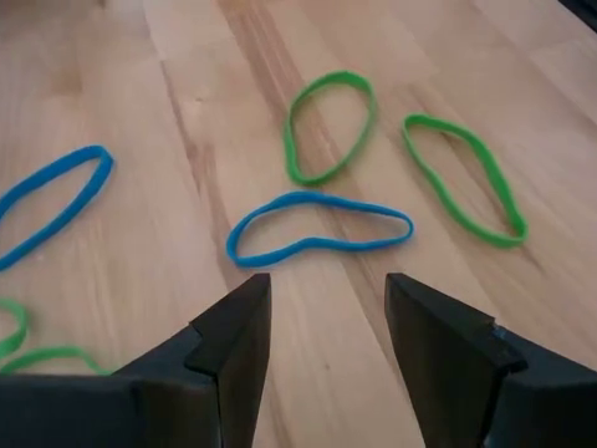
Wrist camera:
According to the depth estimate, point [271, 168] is 19 cm from the camera.
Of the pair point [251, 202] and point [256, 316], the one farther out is point [251, 202].
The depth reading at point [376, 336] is 15 cm.
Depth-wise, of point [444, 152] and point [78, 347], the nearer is point [78, 347].
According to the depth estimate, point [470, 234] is 17 cm from the camera.
